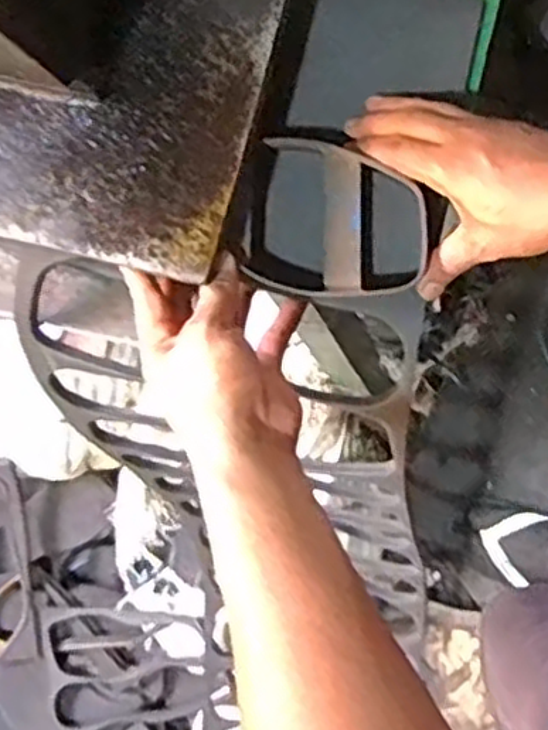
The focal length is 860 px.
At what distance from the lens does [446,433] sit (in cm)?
129.4

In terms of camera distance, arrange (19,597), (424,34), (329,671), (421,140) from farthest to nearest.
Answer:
1. (19,597)
2. (424,34)
3. (421,140)
4. (329,671)

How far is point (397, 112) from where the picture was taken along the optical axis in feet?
1.694

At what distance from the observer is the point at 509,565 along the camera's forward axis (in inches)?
49.18

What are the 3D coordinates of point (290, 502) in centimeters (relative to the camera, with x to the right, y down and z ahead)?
(1.1, 6.6, 45.3)

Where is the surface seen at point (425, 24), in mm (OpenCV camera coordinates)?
(103, -233, 553)

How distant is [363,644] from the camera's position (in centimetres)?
40.9

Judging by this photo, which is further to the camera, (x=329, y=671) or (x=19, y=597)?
(x=19, y=597)

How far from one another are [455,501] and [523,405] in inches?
6.86

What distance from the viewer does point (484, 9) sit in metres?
0.547

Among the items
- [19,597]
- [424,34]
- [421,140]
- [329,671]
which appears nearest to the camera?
[329,671]

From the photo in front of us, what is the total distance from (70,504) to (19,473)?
0.080 metres

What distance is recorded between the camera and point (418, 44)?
55.6cm

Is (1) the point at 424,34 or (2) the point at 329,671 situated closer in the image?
(2) the point at 329,671

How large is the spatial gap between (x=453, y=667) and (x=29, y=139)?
103.7cm

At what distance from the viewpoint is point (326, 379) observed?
1.035 m

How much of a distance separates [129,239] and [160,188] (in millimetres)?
35

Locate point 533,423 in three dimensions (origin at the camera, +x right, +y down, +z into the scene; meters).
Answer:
(0.391, 0.088, 1.287)

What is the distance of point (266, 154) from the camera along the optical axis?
54.6 cm

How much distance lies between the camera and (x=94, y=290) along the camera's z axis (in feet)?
2.009

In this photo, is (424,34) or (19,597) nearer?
(424,34)

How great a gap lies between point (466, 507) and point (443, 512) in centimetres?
3.7

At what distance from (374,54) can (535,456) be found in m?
0.866
